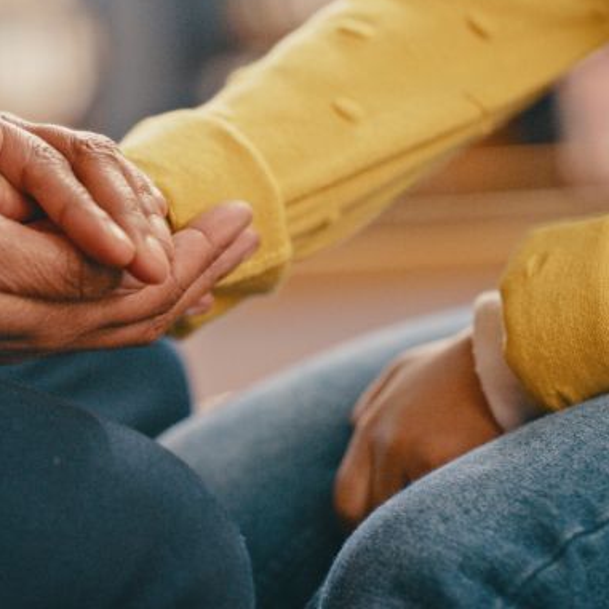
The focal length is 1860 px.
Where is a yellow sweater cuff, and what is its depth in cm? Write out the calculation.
Pixel: (574, 312)
Edge pixels: (568, 405), (581, 221)
Size in the image = sqrt((581 - 568)^2 + (405 - 221)^2) = 184 px
True size: about 7.6 cm
Distance = focal length * true size / size in the image = 1860 * 7.6 / 184 = 76.8 cm
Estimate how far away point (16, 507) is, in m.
0.668
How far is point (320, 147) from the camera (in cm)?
88.9
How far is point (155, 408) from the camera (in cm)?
93.2
